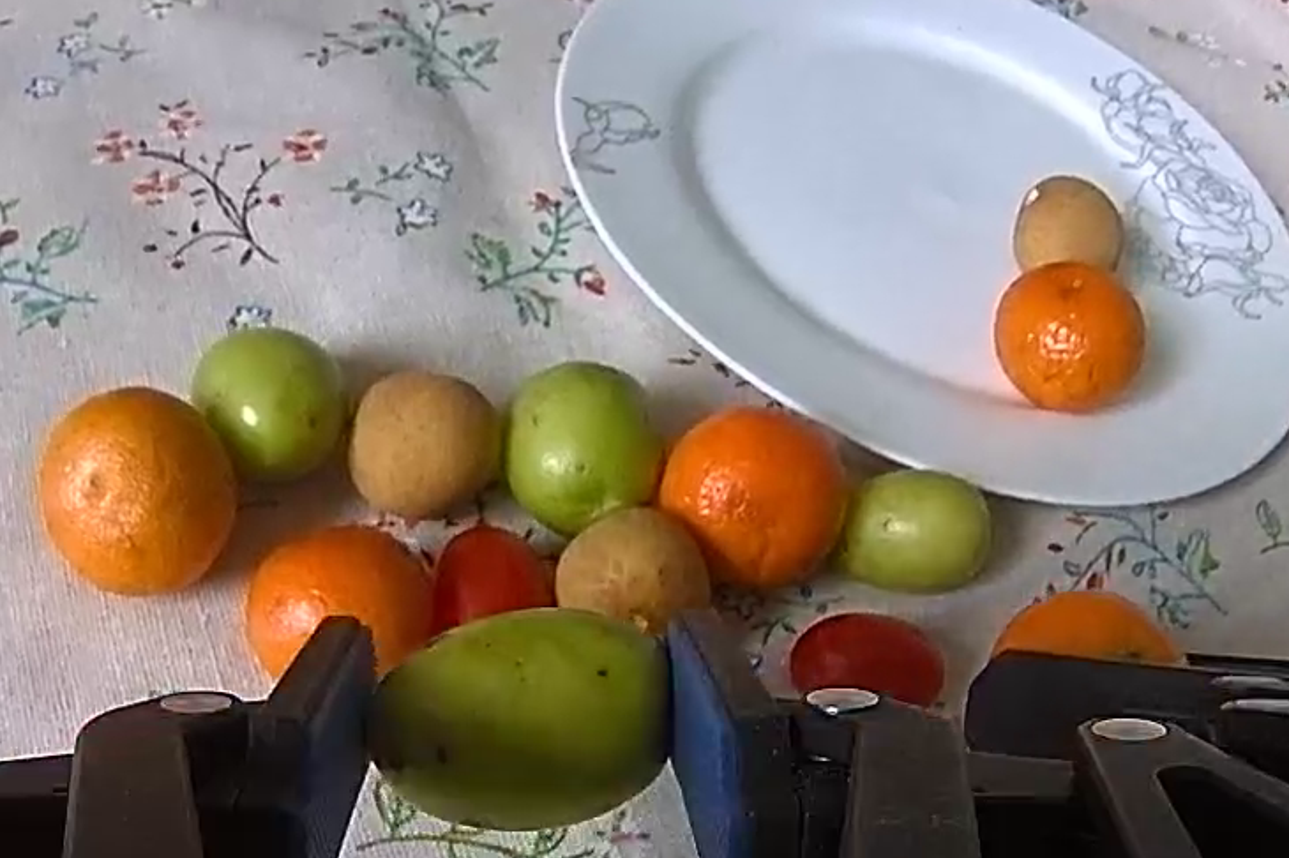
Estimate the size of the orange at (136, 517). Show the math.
True size ≈ 3.4 cm
Edge pixels: (136, 387), (136, 594)
Size in pixels = 594 - 387 = 207 px
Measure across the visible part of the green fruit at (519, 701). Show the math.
True size ≈ 2.5 cm
Edge pixels: (519, 611), (519, 828)
Size in pixels = 828 - 611 = 217 px
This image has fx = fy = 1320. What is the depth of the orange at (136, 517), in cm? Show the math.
Distance = focal length * true size / size in pixels = 1320 * 3.4 / 207 = 21.7 cm
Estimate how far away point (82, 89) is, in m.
0.316
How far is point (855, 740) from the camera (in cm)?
10.0
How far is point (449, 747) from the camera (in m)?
0.137
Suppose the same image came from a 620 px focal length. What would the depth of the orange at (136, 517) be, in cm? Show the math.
Distance = focal length * true size / size in pixels = 620 * 3.4 / 207 = 10.2 cm
